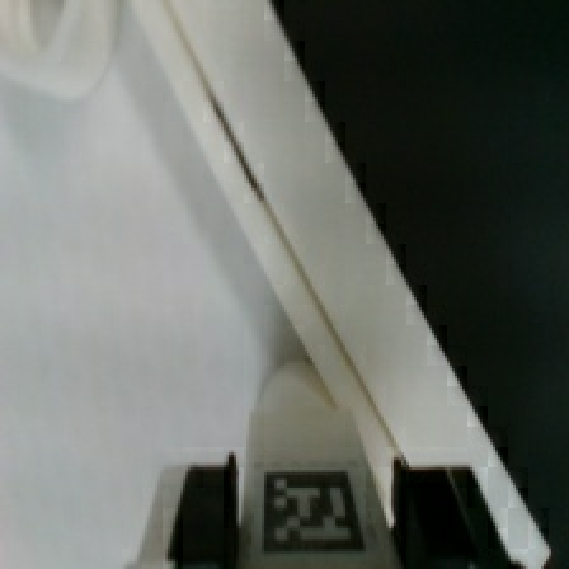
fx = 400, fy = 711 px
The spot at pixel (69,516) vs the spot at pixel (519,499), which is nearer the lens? Going with the spot at pixel (519,499).
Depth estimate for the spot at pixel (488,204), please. It's roughly 142 mm from the lens.
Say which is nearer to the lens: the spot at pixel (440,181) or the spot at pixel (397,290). The spot at pixel (397,290), it seems.
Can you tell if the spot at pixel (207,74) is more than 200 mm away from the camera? no
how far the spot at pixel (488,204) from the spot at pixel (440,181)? About 18 mm, straight-line.
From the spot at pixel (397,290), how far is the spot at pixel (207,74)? It comes to 65 mm.
